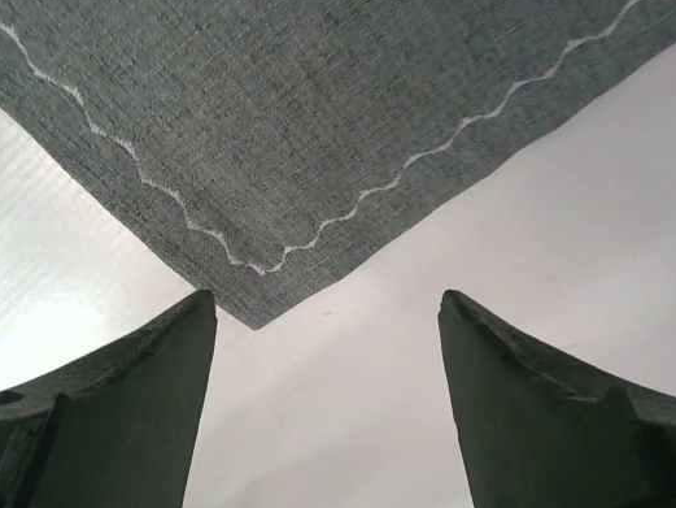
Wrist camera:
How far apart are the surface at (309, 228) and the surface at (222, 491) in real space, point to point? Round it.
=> 17 centimetres
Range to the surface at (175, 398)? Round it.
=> 11 centimetres
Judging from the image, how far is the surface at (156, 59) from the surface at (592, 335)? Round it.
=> 23 centimetres
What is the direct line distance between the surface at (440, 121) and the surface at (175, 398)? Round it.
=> 13 centimetres
